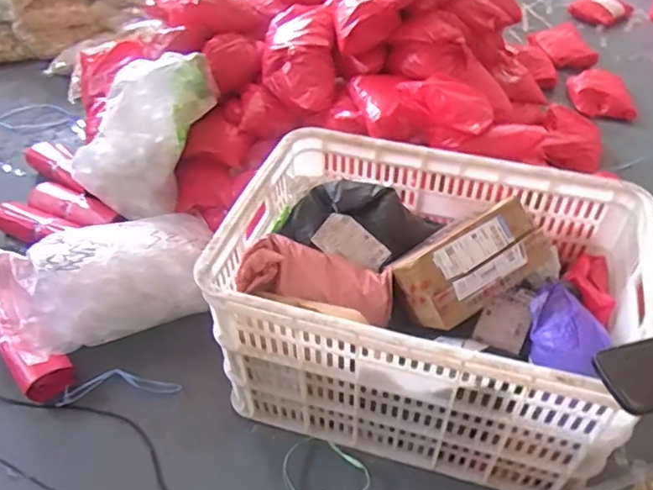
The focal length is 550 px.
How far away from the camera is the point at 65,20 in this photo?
1607 millimetres

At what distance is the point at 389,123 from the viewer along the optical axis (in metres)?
1.14

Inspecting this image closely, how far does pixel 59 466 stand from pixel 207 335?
1.014 feet

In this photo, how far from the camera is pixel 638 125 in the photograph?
157.0 cm

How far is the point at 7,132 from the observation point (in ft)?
4.81

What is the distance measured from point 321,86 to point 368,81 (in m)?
0.14

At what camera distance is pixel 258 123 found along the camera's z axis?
123.7 cm

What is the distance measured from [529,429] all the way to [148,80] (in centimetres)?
89.3

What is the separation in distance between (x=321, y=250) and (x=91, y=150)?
1.812 feet

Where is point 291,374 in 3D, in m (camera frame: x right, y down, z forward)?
(-0.051, 0.191, 0.798)

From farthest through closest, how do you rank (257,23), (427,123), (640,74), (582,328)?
1. (640,74)
2. (257,23)
3. (427,123)
4. (582,328)

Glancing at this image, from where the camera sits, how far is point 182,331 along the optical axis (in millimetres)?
1009

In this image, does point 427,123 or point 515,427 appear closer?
point 515,427

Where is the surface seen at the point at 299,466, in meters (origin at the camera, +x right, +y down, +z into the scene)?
(-0.043, 0.349, 0.844)

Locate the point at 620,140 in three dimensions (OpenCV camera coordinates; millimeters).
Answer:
(803, -282, 1492)

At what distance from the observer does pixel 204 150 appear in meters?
1.21

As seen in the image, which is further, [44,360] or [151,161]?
[151,161]

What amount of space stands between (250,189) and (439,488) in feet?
1.79

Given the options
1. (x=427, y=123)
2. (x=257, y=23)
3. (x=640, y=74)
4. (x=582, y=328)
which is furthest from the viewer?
(x=640, y=74)

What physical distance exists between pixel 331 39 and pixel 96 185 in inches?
22.27

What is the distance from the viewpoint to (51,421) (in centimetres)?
91.6

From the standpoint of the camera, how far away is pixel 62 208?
1.21 metres

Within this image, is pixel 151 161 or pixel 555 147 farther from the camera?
pixel 555 147
